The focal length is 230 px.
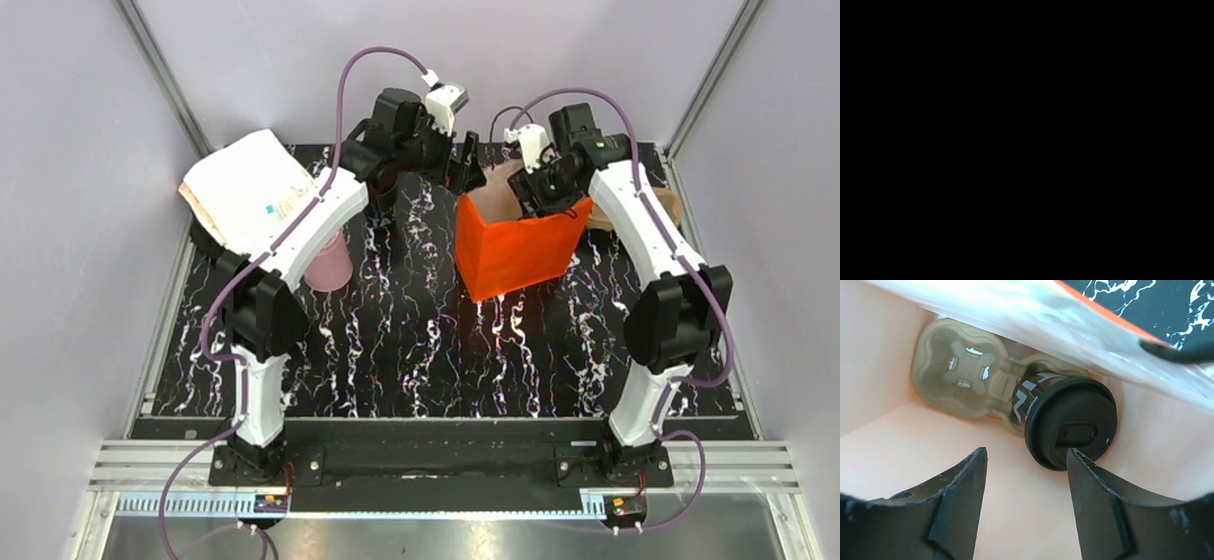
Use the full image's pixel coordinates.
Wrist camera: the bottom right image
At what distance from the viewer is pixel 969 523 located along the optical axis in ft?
0.338

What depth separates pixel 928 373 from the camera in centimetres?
27.3

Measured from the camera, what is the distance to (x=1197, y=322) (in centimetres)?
30.3

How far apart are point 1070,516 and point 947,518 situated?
131mm

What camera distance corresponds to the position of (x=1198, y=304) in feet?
0.973

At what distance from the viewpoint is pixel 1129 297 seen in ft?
0.952

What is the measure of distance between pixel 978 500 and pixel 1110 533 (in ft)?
0.242

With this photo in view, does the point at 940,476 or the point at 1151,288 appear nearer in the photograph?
the point at 940,476

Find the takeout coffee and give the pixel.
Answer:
[1065, 423]

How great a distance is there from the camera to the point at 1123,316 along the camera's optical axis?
0.297 m

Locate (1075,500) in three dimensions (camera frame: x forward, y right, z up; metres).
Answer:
(0.119, 0.024, -0.041)

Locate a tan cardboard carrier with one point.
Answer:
[960, 373]

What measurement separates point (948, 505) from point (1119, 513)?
0.055 metres

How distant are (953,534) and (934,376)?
233 mm

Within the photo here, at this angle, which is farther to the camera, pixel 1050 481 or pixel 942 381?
pixel 942 381

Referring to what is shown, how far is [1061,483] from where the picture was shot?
215mm

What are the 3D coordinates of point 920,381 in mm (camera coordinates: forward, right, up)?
(271, -130, 49)

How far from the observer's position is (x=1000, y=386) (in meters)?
0.281

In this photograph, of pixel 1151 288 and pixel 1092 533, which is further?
pixel 1151 288
